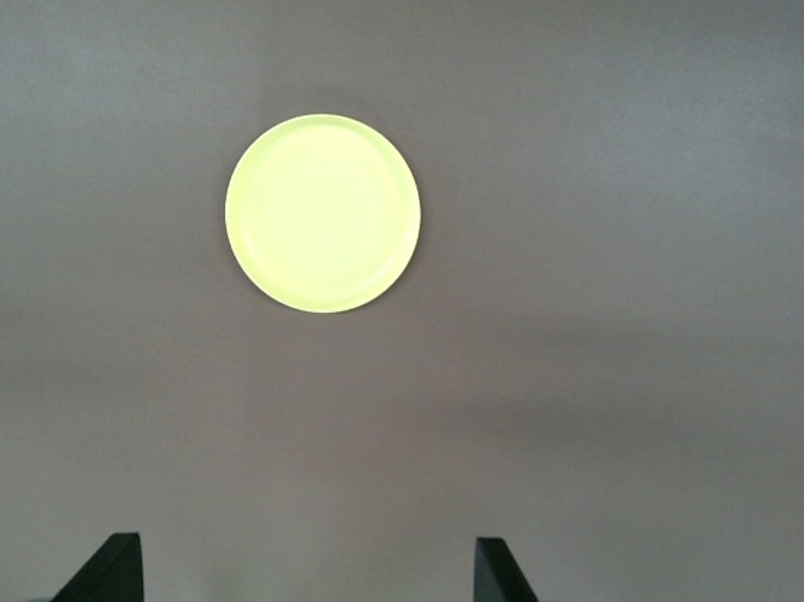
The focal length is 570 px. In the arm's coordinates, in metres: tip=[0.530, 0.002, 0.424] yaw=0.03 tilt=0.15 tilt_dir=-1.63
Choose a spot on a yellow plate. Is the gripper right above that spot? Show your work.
Yellow plate: at (323, 197)
Where the gripper would land: (341, 294)
Error right in the picture ~ -0.016 m
Error up in the picture ~ 0.095 m
Picture right, in the arm's axes = (cos(yaw), sin(yaw)) = (cos(0.03), sin(0.03)) = (1.000, 0.030)
Picture up, in the arm's axes = (-sin(yaw), cos(yaw)) = (-0.030, 1.000)
Move = error right * picture right + error up * picture up = -0.016 * (1.000, 0.030) + 0.095 * (-0.030, 1.000) = (-0.019, 0.095) m
Goal = tip + move = (0.530, 0.002) + (-0.019, 0.095) = (0.511, 0.097) m
Distance to move = sqrt((-0.019)**2 + 0.095**2) = 0.097 m
Lined up (within 0.02 m)? 0.097 >= 0.02, so no
